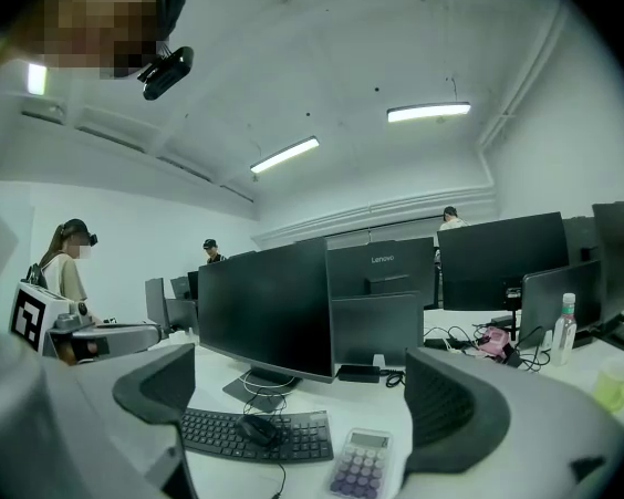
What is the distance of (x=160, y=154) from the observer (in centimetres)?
201.8

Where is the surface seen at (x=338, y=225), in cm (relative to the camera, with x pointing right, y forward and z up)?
(53.4, 341.0, 50.0)

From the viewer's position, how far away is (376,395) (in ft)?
1.14

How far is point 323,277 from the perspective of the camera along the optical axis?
347 millimetres

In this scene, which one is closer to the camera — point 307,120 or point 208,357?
point 208,357

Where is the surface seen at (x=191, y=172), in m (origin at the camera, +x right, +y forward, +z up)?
(-2.314, 2.676, 1.580)

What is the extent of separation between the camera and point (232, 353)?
1.371ft

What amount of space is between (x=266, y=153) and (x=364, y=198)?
2065 millimetres

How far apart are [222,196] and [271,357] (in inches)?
145.05

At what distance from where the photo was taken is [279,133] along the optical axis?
8.271 feet

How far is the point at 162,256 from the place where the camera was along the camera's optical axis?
186.2 cm

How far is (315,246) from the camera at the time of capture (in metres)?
0.37

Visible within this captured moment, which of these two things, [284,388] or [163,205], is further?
[163,205]

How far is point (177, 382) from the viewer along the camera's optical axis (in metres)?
0.05

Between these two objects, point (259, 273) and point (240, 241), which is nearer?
point (259, 273)

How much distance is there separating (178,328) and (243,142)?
2.94 m

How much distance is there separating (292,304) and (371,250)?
441 millimetres
